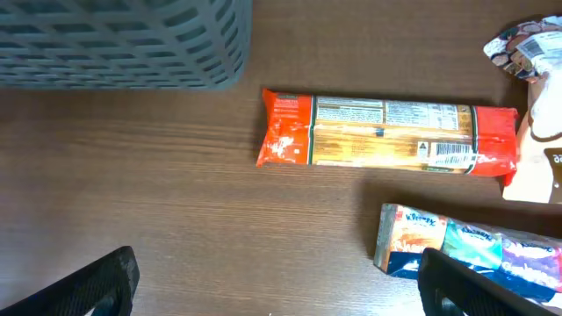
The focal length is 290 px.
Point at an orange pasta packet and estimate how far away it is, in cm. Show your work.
Location: (330, 131)
Edge pixels: (268, 128), (516, 147)
Size in the image = sqrt((516 - 268)^2 + (147 - 128)^2) = 249 px
True size: about 27.6 cm
Depth = focal length * true size / size in the image = 290 * 27.6 / 249 = 32.1 cm
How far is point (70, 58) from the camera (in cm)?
23.2
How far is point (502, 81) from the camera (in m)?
0.357
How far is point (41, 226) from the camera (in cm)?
36.4
